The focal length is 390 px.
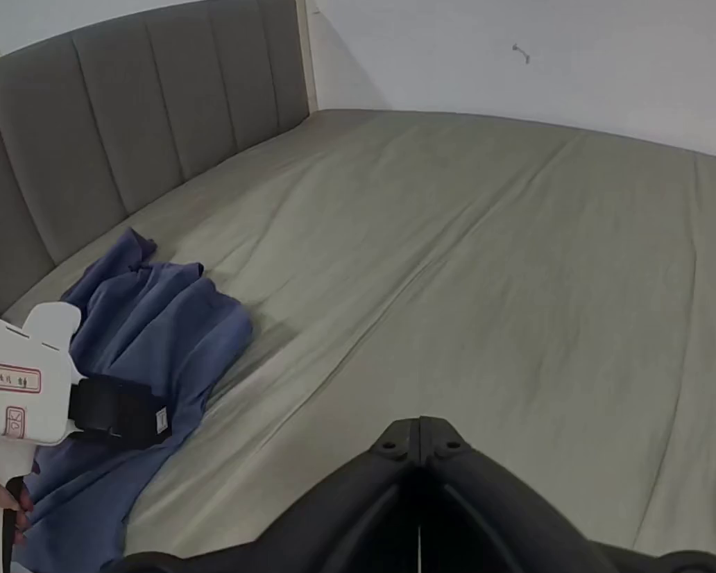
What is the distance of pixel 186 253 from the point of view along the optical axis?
1.657 ft

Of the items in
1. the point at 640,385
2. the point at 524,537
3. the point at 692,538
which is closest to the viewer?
the point at 524,537

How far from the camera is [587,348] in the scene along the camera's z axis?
0.976ft

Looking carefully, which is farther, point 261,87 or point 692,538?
point 261,87

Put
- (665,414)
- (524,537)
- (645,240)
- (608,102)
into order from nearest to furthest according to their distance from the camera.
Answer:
(524,537) < (665,414) < (645,240) < (608,102)

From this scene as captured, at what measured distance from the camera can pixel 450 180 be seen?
1.908 ft

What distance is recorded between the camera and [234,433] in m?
0.287

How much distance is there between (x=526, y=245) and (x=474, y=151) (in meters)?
0.317

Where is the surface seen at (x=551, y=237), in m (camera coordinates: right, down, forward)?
(0.230, -0.057, 0.430)

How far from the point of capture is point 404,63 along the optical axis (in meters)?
0.891

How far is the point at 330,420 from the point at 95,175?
1.940 ft

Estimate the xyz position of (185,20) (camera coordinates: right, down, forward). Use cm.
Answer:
(-36.0, -50.7, 61.6)

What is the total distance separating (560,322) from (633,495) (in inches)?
6.76

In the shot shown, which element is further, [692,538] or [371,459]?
[692,538]

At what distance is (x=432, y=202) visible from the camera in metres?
0.529

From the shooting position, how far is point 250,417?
0.297 meters

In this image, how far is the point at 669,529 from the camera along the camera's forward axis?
0.549 feet

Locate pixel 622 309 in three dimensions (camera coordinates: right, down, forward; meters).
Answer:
(0.255, 0.026, 0.323)

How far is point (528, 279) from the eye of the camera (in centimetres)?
37.8

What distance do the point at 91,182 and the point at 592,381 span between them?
0.754m

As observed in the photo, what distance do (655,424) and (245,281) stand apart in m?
0.421

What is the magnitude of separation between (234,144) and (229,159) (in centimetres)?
4.5

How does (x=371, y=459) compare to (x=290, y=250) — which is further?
(x=290, y=250)
